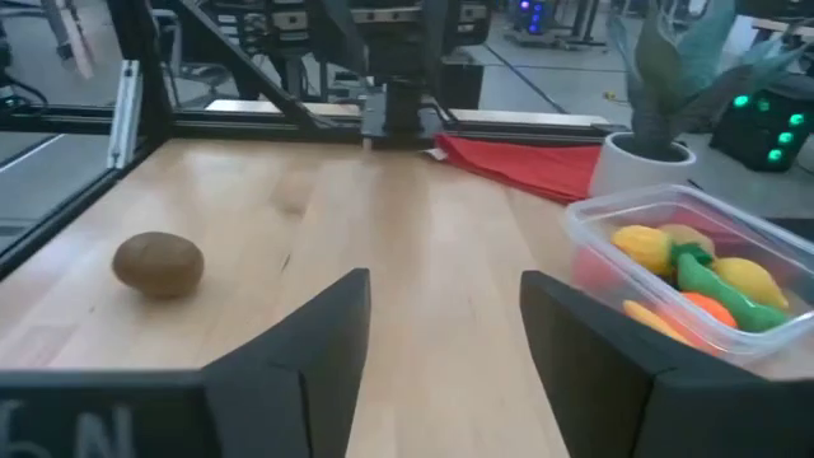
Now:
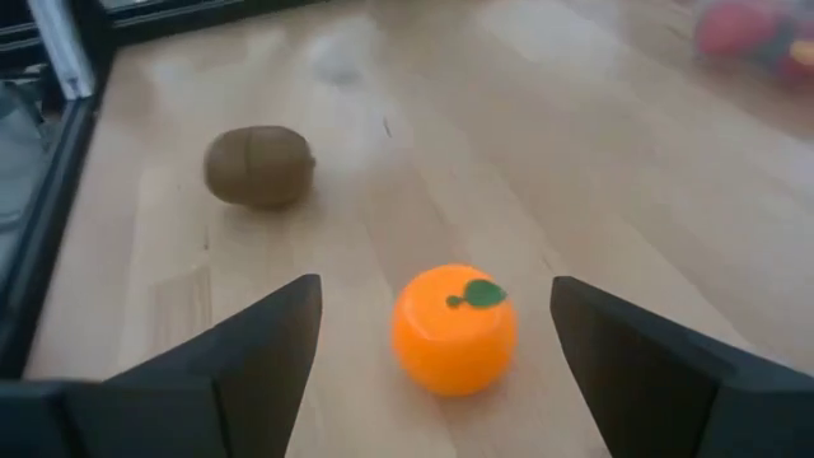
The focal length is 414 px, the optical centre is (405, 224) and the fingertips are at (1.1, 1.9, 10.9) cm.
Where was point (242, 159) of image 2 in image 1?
[139, 254]
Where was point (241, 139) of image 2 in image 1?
[146, 240]
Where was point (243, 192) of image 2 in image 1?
[130, 279]
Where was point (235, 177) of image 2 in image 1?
[128, 266]
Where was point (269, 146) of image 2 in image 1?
[164, 251]
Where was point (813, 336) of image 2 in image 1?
out of view
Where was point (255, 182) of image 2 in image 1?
[142, 272]
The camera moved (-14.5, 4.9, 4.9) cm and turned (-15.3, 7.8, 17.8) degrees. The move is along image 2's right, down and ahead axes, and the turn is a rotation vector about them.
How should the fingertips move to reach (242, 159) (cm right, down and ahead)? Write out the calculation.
Same point in image 1: (139, 254)
Lens distortion: small
Corrected for the turn = (139, 254) rotated by (15.3, -7.8, -17.8) degrees = (63, 239)
Shift in x = 63 − 242 = -179 px
Pixels from centre = 63 − 405 = -342 px
Depth = (focal length × move right − pixels from centre × move ahead) / shift = (414 × (-14.5) − (-342) × 4.9) / (-179) = (-6003 − (-1675.8)) / (-179) = -4327.2 / (-179) = 24.2 cm
Right of the camera = (x − centre x) × depth / focal length = (242 − 405) × 24.2 / 414 = -9.5 cm
Down from the camera = (y − centre y) × depth / focal length = (159 − 224) × 24.2 / 414 = -3.8 cm
From the fingertips = (right, down, depth) − fingertips = (-9.5, -3.8, 24.2) − (1.1, 1.9, 10.9) = (-10.6, -5.7, 13.3) cm
Would the fingertips close on that exact spot? no
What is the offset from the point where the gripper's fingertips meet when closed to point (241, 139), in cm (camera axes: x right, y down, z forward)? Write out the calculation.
Same point in image 1: (146, 240)
Lens distortion: small
Corrected for the turn = (146, 240) rotated by (15.3, -7.8, -17.8) degrees = (63, 223)
Shift in x = 63 − 241 = -178 px
Pixels from centre = 63 − 405 = -342 px
Depth = (focal length × move right − pixels from centre × move ahead) / shift = (414 × (-14.5) − (-342) × 4.9) / (-178) = (-6003 − (-1675.8)) / (-178) = -4327.2 / (-178) = 24.3 cm
Right of the camera = (x − centre x) × depth / focal length = (241 − 405) × 24.3 / 414 = -9.6 cm
Down from the camera = (y − centre y) × depth / focal length = (139 − 224) × 24.3 / 414 = -5.0 cm
From the fingertips = (right, down, depth) − fingertips = (-9.6, -5.0, 24.3) − (1.1, 1.9, 10.9) = (-10.7, -6.9, 13.4) cm
Would the fingertips close on that exact spot? no
